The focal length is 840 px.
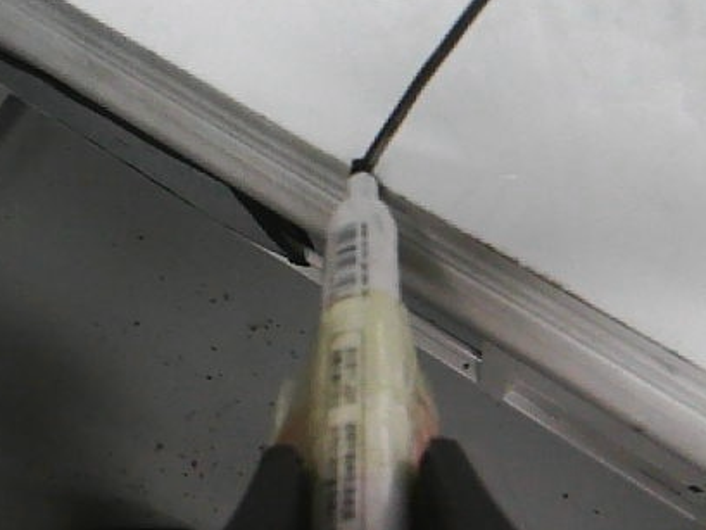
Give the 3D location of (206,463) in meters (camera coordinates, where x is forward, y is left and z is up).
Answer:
(1.014, 0.176, -0.239)

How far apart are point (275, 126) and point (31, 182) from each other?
3.369ft

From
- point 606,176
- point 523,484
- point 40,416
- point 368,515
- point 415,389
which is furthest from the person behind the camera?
point 40,416

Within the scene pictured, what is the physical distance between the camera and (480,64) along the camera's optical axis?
0.550 ft

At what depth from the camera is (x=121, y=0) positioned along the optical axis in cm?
20.8

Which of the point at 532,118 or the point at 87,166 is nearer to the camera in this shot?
the point at 532,118

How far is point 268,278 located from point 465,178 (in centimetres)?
89.4

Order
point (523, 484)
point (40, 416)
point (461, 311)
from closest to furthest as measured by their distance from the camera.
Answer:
point (461, 311)
point (523, 484)
point (40, 416)

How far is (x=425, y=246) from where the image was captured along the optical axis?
193 millimetres

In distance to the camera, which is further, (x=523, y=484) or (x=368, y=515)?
(x=523, y=484)

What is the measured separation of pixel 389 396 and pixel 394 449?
0.011m

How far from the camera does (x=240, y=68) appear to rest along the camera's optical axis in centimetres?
19.9

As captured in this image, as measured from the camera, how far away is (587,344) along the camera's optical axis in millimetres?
183

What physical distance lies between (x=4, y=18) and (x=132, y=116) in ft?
0.151

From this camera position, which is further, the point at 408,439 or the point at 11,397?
the point at 11,397

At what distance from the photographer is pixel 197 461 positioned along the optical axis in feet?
3.333

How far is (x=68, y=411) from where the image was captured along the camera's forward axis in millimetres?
1052

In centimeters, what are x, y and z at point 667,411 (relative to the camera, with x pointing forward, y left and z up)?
(18.0, -6.7, -3.1)

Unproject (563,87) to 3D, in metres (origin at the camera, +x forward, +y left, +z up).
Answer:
(0.161, -0.040, 0.034)

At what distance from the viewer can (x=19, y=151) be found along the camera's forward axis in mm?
1152

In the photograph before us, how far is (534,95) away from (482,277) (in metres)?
0.044

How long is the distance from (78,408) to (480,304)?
37.46 inches

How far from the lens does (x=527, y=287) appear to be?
0.185 m
